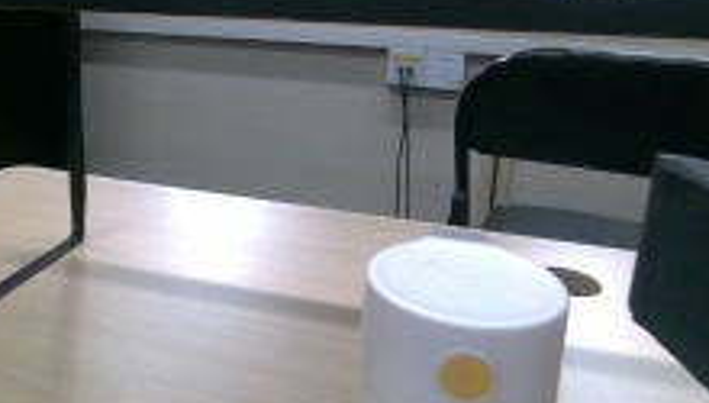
Please tell me the depth of pixel [101, 153] as seen from the camera. -> 6 feet
I need the actual distance from pixel [214, 88] to pixel [130, 24], not the on-screen one. -> 1 foot
Looking at this photo, what's the depth of pixel [120, 104]? -> 6 feet
Can you tell how far pixel [378, 104] is from the camera? -> 5 feet
Which of these is closer to the viewer: pixel [304, 336] or pixel [214, 88]? -> Pixel [304, 336]
